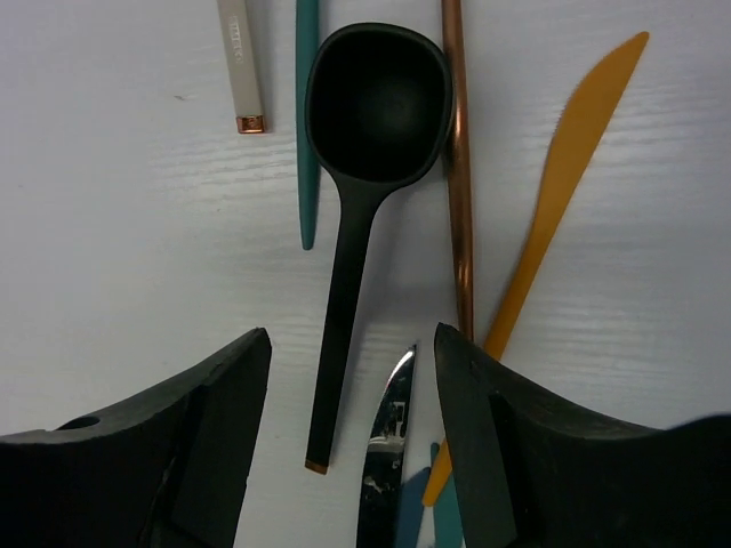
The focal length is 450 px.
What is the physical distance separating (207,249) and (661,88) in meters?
0.17

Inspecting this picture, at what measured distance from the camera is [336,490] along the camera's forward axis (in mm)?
207

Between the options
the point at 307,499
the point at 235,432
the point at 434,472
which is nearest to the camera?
the point at 235,432

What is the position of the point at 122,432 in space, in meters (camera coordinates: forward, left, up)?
(0.065, 0.036, -0.023)

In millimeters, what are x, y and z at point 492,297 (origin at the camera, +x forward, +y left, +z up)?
(168, -47, -8)

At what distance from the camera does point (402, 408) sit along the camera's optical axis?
7.32 inches

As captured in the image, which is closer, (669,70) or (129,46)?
(669,70)

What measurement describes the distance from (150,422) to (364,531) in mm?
166

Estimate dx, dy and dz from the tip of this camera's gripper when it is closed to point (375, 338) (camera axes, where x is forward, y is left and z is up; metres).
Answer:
(0.034, -0.008, -0.006)

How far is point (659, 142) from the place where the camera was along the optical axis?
0.470 feet

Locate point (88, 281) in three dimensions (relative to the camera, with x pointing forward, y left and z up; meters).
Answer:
(0.208, 0.130, -0.002)

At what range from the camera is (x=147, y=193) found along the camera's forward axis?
0.19m

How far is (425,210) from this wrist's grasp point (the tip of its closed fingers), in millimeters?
53

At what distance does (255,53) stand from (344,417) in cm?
14.9

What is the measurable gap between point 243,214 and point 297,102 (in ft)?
0.16

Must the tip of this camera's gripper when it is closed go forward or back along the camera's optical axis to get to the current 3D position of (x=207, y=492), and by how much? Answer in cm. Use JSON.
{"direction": "back", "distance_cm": 6.0}

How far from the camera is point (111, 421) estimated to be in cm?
7.3

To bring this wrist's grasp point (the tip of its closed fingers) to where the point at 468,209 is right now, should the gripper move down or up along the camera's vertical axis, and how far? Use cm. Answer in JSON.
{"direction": "up", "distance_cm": 4.3}

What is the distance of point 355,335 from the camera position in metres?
0.18

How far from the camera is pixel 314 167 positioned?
170mm

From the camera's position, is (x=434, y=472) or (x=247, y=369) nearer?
(x=247, y=369)

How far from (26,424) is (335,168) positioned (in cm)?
23.2

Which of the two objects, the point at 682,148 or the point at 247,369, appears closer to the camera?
the point at 247,369

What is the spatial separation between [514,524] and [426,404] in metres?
0.12

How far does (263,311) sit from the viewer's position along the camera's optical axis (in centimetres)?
19.1

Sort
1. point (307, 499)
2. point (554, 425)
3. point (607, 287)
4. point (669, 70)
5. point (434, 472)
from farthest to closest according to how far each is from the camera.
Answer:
point (307, 499)
point (434, 472)
point (607, 287)
point (669, 70)
point (554, 425)

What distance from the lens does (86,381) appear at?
22.4 centimetres
